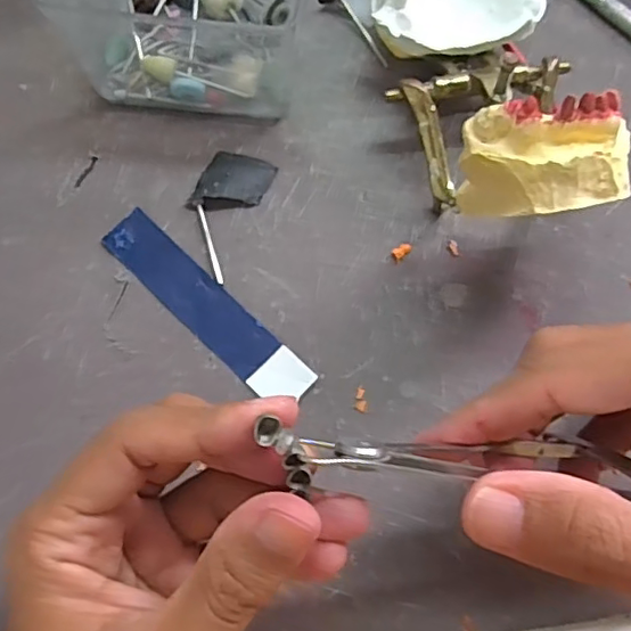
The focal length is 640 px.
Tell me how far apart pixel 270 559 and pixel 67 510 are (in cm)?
5.8

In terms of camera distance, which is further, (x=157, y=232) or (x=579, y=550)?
(x=157, y=232)

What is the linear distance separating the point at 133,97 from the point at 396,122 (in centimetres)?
11.5

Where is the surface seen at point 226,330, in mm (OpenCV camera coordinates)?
(-35, 6, 253)

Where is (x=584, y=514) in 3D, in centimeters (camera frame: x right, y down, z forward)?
(5.7, 4.2, 13.7)

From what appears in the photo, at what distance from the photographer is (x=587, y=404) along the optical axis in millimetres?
165

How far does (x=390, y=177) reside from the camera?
10.90 inches

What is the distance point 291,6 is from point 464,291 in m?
0.159

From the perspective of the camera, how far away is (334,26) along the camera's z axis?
0.302m

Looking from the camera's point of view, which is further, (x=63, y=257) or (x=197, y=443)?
(x=63, y=257)

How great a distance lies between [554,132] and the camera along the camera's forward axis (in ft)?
0.651

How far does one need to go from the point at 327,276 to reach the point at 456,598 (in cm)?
12.9

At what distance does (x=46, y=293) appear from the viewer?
25.6cm

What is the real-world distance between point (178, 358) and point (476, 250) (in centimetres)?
12.9

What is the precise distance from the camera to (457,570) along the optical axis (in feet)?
0.745

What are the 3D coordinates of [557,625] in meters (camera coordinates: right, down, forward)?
(0.084, 0.107, 0.222)

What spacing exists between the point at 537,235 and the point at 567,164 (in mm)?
79

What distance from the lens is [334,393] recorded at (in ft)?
0.810

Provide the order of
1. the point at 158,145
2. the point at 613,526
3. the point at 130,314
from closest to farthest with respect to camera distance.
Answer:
the point at 613,526
the point at 130,314
the point at 158,145

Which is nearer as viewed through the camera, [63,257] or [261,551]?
[261,551]

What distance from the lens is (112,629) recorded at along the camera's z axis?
162 mm

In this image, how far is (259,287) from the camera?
0.852 feet

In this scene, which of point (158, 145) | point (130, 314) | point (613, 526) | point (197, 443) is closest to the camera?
point (613, 526)
